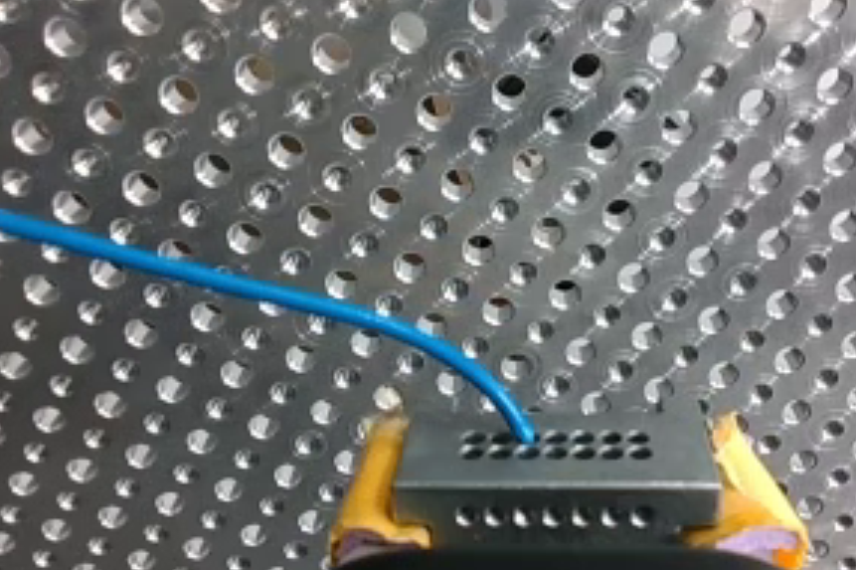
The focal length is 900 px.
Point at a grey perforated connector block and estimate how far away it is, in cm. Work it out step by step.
Location: (609, 484)
Edge pixels: (398, 478), (717, 478)
Apparent span = 717 - 398 = 319 px
Actual span ~ 4.0 cm
Depth = focal length * actual span / apparent span = 900 * 4.0 / 319 = 11.3 cm
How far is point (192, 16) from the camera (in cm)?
21.6
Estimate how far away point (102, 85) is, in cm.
22.3
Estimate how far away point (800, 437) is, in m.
0.29
